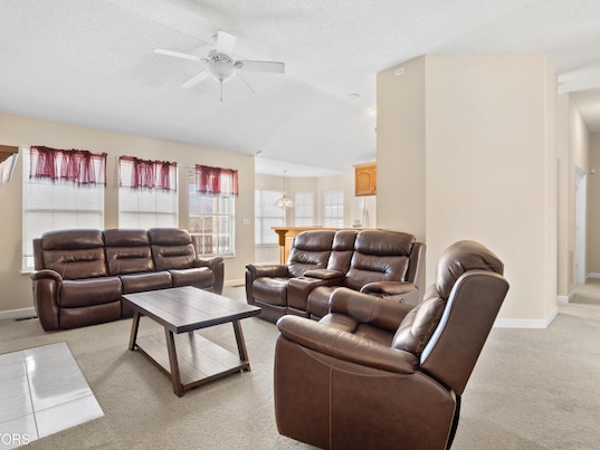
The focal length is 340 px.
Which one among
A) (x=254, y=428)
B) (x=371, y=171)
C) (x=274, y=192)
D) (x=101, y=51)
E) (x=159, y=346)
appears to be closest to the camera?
(x=254, y=428)

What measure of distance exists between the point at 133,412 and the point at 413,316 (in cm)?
177

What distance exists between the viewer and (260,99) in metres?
5.01

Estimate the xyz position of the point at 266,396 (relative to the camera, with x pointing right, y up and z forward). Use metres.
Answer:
(-0.23, -1.14, 2.23)

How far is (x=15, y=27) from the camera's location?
302 cm

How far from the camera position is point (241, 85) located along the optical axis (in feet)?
15.1

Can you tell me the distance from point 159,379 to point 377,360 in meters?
1.76

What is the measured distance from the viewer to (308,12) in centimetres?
296

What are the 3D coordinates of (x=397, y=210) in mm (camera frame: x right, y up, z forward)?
(1158, 175, 4096)

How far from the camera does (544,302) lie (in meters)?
3.80

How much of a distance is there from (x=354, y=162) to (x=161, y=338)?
20.1 feet

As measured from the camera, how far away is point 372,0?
281 centimetres

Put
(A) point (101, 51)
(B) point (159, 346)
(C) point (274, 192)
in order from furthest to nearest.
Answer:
(C) point (274, 192)
(A) point (101, 51)
(B) point (159, 346)

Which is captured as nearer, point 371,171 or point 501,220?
point 501,220

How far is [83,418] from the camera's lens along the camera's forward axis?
1.95 metres

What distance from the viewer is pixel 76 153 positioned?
4.57 m

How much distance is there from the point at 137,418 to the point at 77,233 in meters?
3.15

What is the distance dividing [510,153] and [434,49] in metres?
1.39

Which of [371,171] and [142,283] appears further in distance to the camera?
[371,171]

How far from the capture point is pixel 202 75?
3.22 m

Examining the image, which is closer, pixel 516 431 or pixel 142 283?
pixel 516 431

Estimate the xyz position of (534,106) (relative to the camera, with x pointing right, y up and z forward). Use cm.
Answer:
(251, 127, 372)

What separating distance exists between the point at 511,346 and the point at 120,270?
180 inches
